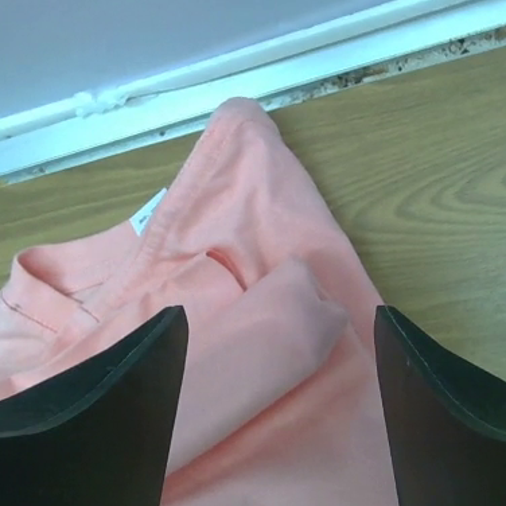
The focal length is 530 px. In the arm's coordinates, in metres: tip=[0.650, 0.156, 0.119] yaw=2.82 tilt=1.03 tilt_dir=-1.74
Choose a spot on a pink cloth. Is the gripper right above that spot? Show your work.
Pink cloth: pixel (279, 482)
Going straight down, the gripper lands at: (317, 321)
Gap right in the image ≈ -0.012 m
Gap up in the image ≈ -0.056 m
Image right, in the arm's axes = (cos(yaw), sin(yaw)) = (cos(2.82), sin(2.82)) = (-0.949, 0.316)
Image up, in the arm's axes = (-sin(yaw), cos(yaw)) = (-0.316, -0.949)
Move = gap right × image right + gap up × image up = -0.012 × (-0.949, 0.316) + (-0.056) × (-0.316, -0.949) = (0.029, 0.049) m
Goal = tip + move = (0.650, 0.156) + (0.029, 0.049) = (0.679, 0.205) m
Distance to move = √(0.029² + 0.049²) = 0.057 m
Lined up (within 0.02 m)? 0.057 ≥ 0.02, so no
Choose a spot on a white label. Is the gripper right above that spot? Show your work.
White label: pixel (139, 220)
Going straight down, the gripper lands at: (317, 321)
Gap right in the image ≈ -0.098 m
Gap up in the image ≈ 0.051 m
Image right, in the arm's axes = (cos(yaw), sin(yaw)) = (cos(2.82), sin(2.82)) = (-0.949, 0.316)
Image up, in the arm's axes = (-sin(yaw), cos(yaw)) = (-0.316, -0.949)
Move = gap right × image right + gap up × image up = -0.098 × (-0.949, 0.316) + 0.051 × (-0.316, -0.949) = (0.077, -0.079) m
Goal = tip + move = (0.650, 0.156) + (0.077, -0.079) = (0.727, 0.077) m
Distance to move = √(0.077² + (-0.079)²) = 0.110 m
Lined up (within 0.02 m)? 0.110 ≥ 0.02, so no
